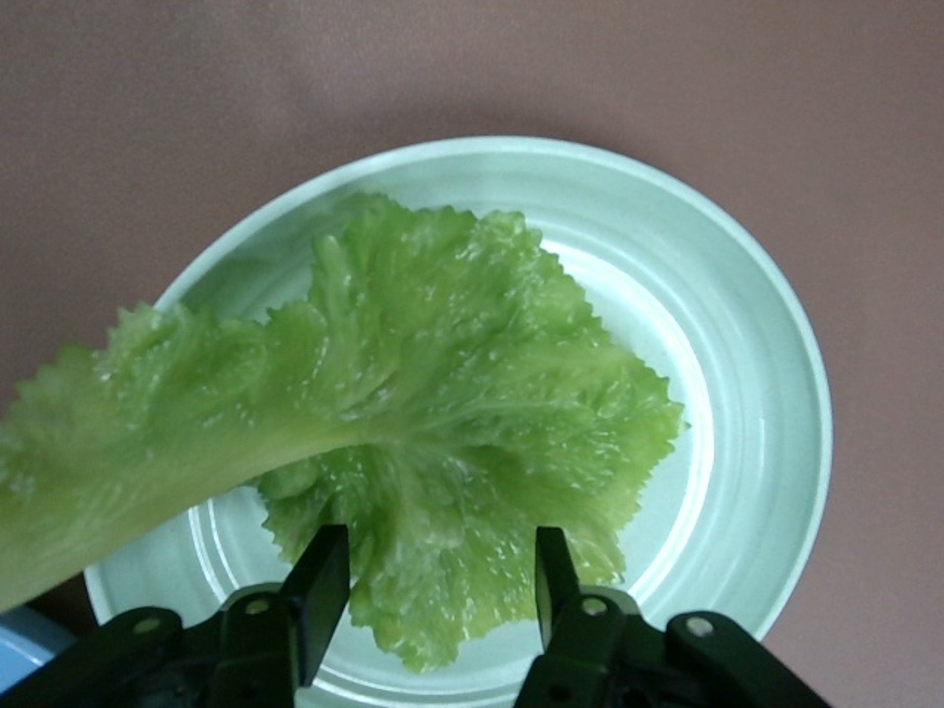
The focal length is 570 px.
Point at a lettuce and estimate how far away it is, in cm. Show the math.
Pixel: (440, 404)
Edges: (36, 376), (651, 470)
Size in pixels = √((651 − 36)² + (470 − 376)²) = 622 px
Real size ≈ 13.7 cm
Depth = focal length × real size / size in pixels = 570 × 13.7 / 622 = 12.6 cm
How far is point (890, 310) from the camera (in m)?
0.190
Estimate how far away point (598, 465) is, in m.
0.142
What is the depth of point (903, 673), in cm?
24.1
